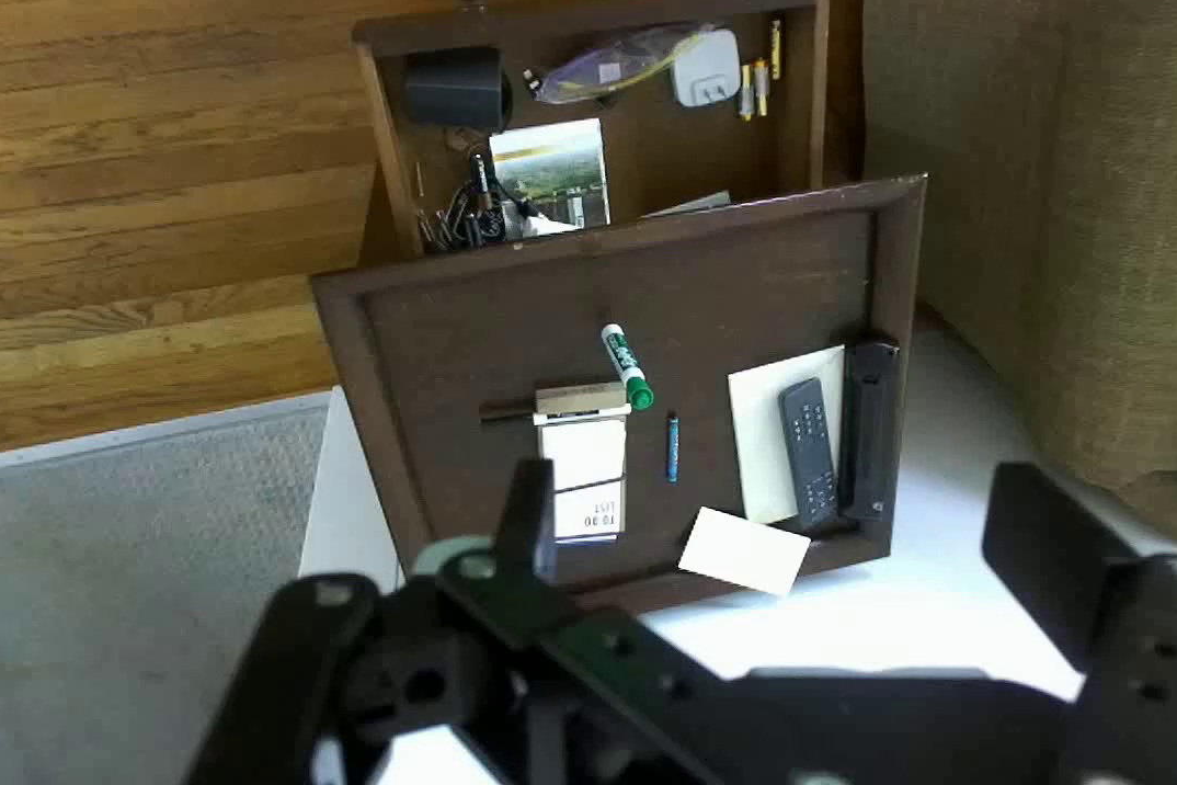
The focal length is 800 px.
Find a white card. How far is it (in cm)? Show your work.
Position in the image: (744, 552)
Endpoints: (736, 585), (753, 523)
Size in pixels = sqrt((753 - 736)^2 + (585 - 523)^2) = 64 px
True size ≈ 7.2 cm
Distance from the camera = focal length * true size / size in pixels = 800 * 7.2 / 64 = 90.0 cm
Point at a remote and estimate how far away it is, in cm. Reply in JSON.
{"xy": [808, 451], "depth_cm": 77.7}
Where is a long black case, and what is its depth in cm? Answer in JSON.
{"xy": [871, 434], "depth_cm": 77.2}
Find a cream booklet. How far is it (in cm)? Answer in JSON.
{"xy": [758, 446], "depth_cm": 79.6}
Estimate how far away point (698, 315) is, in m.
0.717
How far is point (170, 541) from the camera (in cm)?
148.8
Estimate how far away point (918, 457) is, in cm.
103.6
